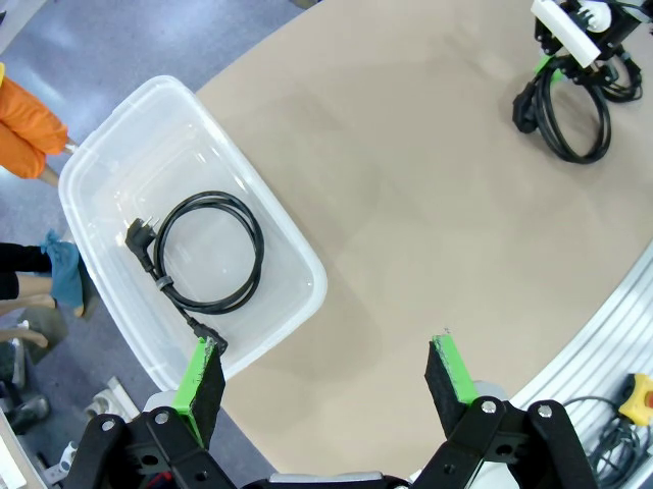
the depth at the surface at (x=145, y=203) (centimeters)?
Roughly 46.8 centimeters.
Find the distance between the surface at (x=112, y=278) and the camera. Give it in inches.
Roughly 14.3 inches.
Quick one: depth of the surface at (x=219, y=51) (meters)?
Roughly 1.497 meters.
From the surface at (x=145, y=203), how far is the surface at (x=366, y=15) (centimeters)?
Roughly 42.0 centimeters.
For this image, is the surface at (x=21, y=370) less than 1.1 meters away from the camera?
No.
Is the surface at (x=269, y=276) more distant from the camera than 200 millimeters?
Yes.
